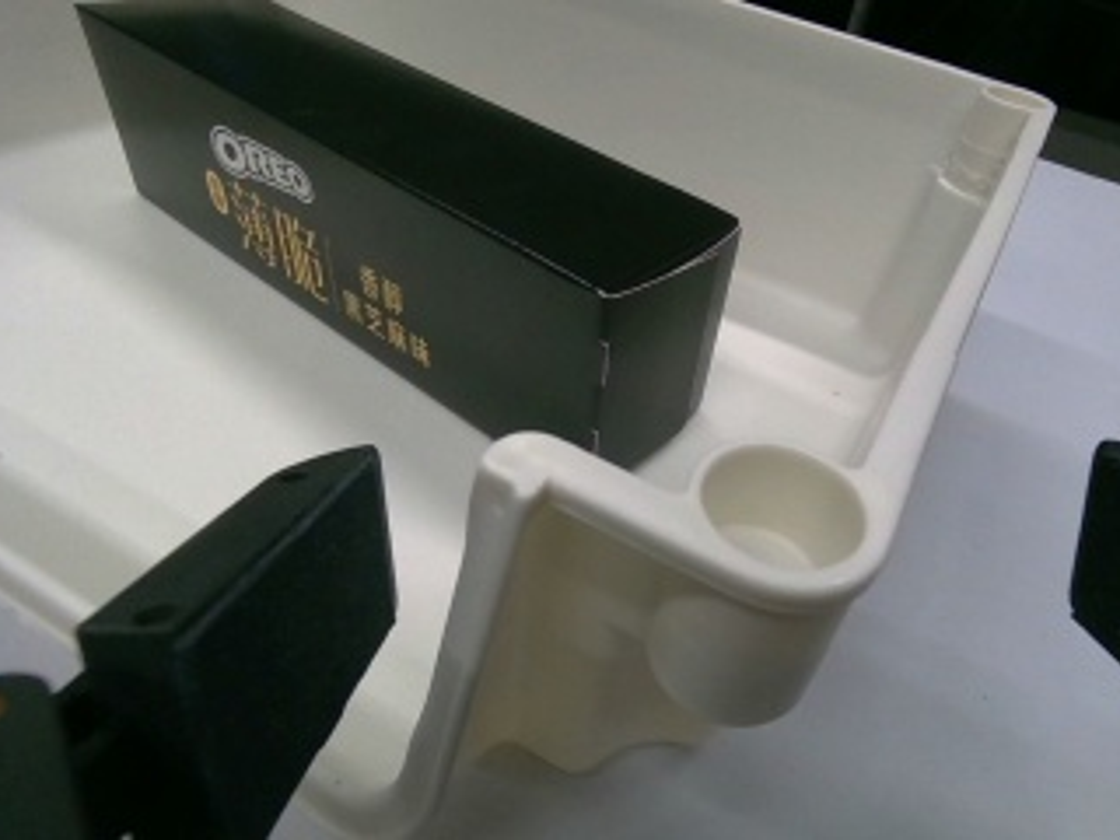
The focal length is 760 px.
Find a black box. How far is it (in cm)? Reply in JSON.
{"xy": [516, 267], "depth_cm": 14.7}
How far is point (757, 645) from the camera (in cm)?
6.9
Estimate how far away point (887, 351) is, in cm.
23.5
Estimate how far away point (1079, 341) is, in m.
0.274
